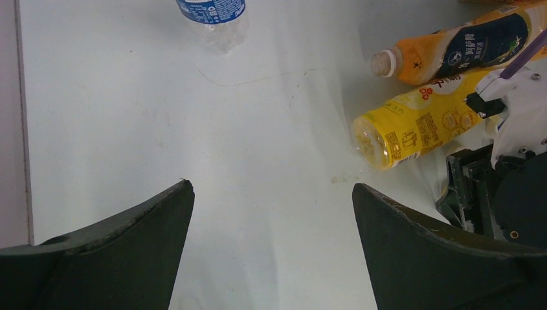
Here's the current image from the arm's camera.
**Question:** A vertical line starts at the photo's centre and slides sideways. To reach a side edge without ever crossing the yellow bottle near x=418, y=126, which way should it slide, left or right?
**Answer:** Left.

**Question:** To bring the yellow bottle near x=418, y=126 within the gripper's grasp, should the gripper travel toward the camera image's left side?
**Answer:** No.

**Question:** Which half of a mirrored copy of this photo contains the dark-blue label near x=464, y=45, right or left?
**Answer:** Left.

